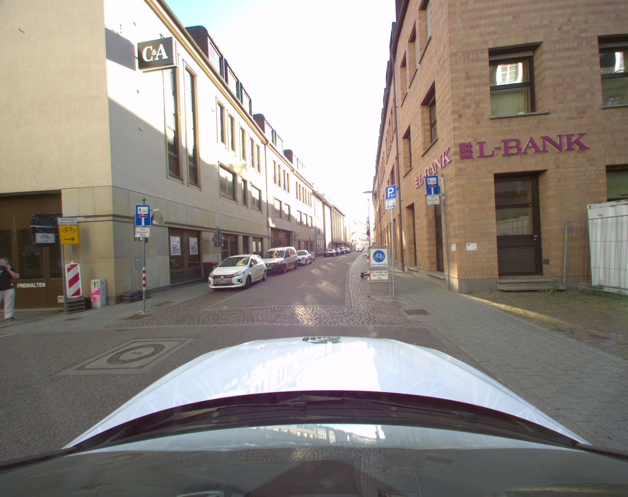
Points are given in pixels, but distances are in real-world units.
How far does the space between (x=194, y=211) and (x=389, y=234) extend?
16.1 meters

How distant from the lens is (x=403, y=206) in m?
13.3

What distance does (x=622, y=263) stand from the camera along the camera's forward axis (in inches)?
225

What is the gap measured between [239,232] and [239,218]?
1038mm

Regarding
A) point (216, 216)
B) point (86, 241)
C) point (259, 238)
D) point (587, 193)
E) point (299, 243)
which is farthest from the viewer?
point (299, 243)

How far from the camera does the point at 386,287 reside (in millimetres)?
9032

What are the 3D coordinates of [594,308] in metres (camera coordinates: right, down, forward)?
(5.86, 1.27, 4.98)

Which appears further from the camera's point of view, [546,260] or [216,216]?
[216,216]

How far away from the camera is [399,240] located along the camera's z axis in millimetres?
15747

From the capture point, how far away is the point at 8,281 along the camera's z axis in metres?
6.74

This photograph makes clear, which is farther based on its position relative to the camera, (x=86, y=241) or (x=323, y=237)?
(x=323, y=237)

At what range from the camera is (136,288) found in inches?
343

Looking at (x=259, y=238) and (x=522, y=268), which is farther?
(x=259, y=238)

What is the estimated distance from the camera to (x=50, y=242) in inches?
292

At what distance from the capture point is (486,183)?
7144mm

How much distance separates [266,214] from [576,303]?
2100cm

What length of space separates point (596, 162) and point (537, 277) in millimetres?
3684

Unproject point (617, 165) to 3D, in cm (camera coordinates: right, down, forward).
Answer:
(870, -235, 684)

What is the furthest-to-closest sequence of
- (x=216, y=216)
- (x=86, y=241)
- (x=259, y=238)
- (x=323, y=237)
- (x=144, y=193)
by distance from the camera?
(x=323, y=237), (x=259, y=238), (x=216, y=216), (x=144, y=193), (x=86, y=241)

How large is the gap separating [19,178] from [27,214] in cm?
136

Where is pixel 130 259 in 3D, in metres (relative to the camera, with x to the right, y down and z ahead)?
(-6.84, 0.44, 8.57)

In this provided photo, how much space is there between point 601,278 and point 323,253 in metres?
43.3

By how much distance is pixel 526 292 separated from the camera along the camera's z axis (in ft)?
22.2
